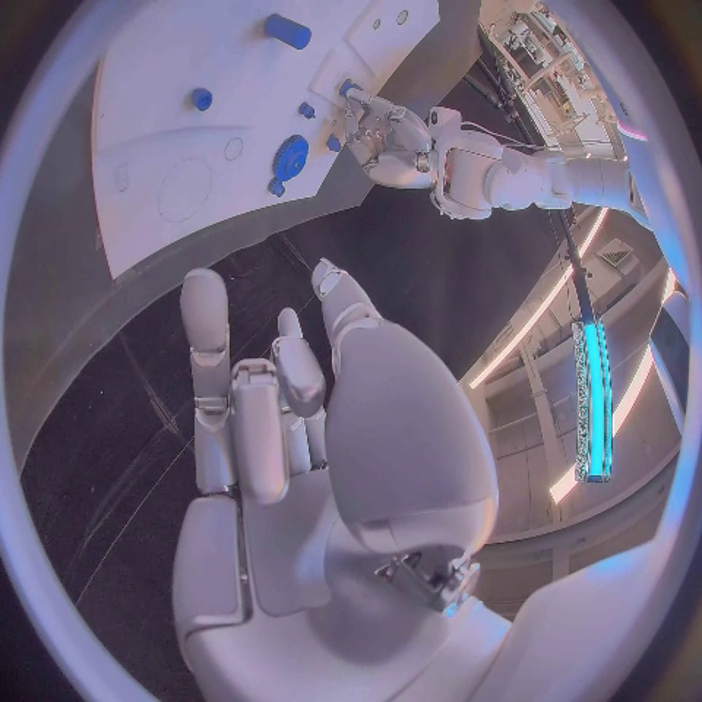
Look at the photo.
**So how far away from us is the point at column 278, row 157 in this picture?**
206 millimetres

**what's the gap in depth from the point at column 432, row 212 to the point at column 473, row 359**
223 millimetres

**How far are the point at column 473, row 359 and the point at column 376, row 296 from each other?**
710 millimetres

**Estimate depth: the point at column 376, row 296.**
1051 millimetres

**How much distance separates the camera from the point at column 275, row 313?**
825 millimetres

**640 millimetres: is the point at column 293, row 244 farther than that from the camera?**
yes

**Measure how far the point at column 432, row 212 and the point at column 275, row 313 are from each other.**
889 millimetres

